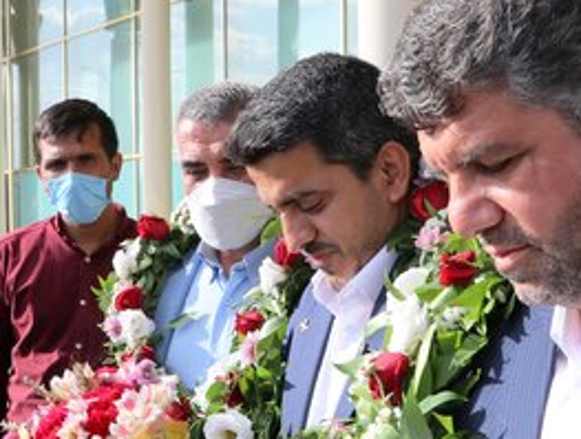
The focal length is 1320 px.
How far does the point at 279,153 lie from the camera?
95.3 inches

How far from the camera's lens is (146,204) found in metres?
16.0

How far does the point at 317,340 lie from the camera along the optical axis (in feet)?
8.37

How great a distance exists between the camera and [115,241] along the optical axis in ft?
14.3

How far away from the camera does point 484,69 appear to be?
1456mm

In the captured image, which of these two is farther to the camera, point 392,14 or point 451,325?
point 392,14

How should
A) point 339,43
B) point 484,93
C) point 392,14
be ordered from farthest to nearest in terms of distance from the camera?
point 339,43 > point 392,14 > point 484,93

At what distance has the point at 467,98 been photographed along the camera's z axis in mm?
1483

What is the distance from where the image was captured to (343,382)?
2.45 metres

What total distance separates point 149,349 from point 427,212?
3.77 ft

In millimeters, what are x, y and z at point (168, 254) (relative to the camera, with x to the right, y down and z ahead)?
(-330, 98, 3629)

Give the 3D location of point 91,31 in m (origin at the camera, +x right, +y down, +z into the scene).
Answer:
(-2.91, -2.75, 19.87)

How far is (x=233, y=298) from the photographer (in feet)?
10.6

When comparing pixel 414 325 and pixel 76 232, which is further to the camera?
pixel 76 232

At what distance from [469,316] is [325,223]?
0.63 m

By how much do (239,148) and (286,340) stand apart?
481mm

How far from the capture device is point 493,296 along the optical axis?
6.12 feet

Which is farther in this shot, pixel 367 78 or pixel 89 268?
pixel 89 268

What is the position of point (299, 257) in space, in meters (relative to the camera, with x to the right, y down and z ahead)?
(0.02, 0.08, 2.92)

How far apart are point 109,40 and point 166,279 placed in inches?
632

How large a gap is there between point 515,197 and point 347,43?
1258 centimetres

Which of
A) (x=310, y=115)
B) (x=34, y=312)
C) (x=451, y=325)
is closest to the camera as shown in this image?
(x=451, y=325)

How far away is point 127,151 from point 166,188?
11.3 feet
